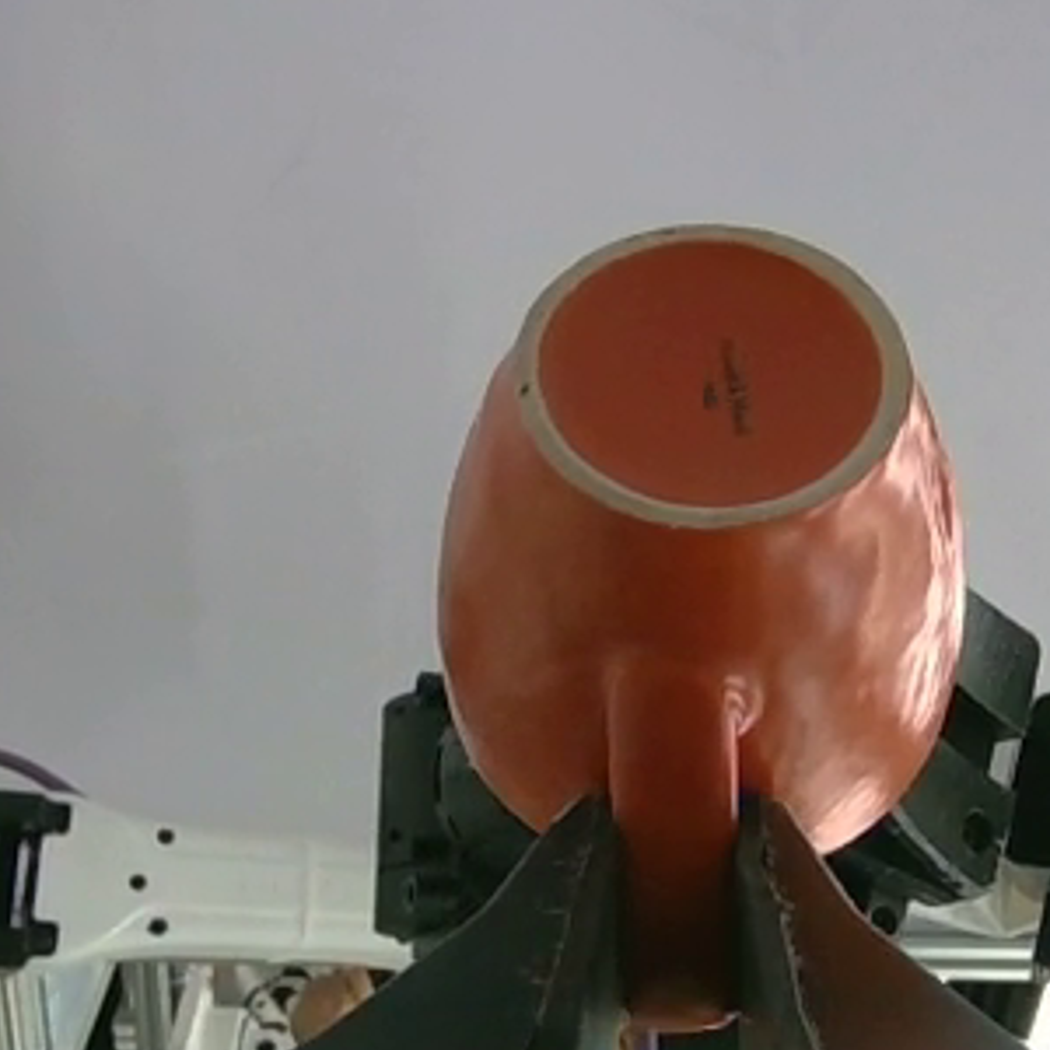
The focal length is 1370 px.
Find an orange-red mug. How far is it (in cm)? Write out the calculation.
Position in the image: (698, 575)
Edges: (701, 229), (701, 1027)
Size in pixels = 1027 - 229 = 798 px
Real size ≈ 8.0 cm
Distance from the camera = focal length · real size / size in pixels = 1370 · 8.0 / 798 = 13.7 cm
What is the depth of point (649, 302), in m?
0.136
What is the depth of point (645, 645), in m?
0.130
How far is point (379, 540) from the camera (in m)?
0.819
